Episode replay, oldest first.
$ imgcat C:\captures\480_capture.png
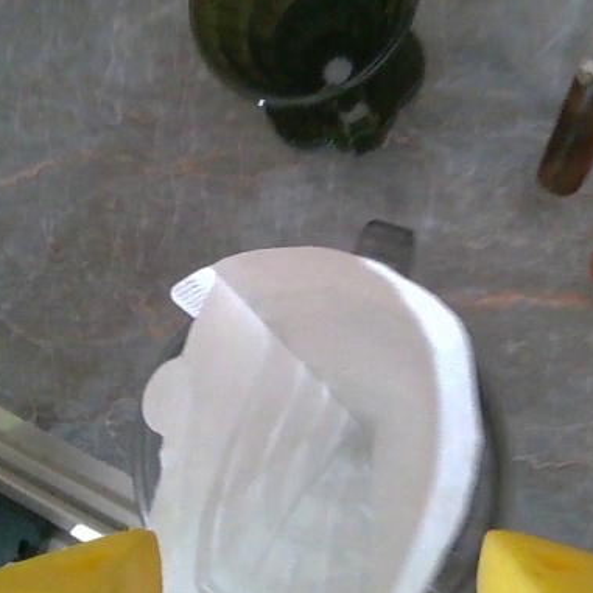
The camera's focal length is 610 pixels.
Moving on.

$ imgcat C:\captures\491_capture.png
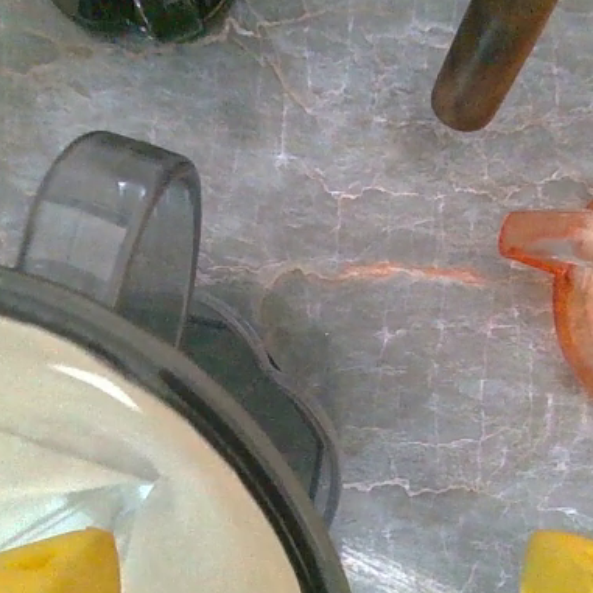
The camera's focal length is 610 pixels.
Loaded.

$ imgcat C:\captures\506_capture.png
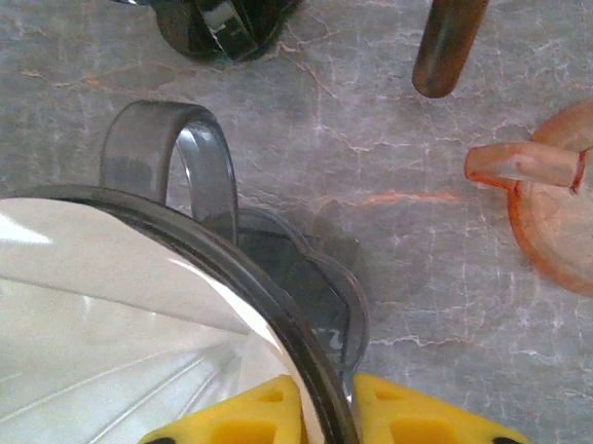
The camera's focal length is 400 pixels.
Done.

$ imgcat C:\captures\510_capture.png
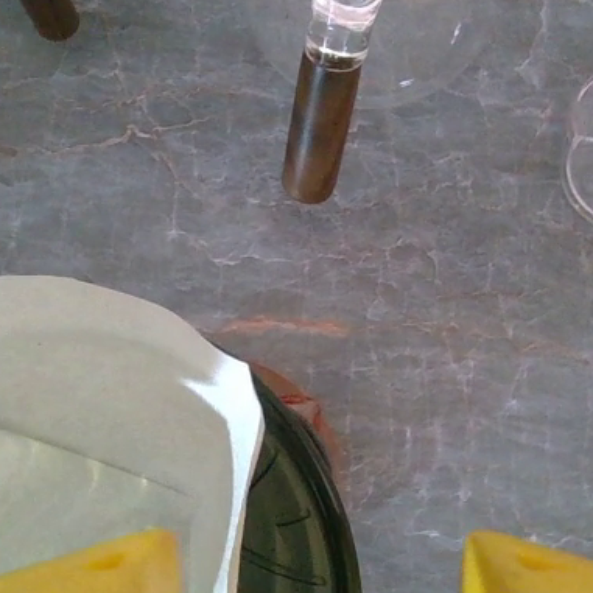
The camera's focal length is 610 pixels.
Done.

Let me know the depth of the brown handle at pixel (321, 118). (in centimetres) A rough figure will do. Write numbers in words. Twenty-one centimetres.
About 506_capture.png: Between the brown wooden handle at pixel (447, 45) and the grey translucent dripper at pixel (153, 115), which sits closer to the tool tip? The grey translucent dripper.
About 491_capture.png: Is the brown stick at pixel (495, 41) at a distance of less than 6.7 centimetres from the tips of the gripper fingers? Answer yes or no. No.
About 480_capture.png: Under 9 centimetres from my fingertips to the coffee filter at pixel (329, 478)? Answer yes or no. No.
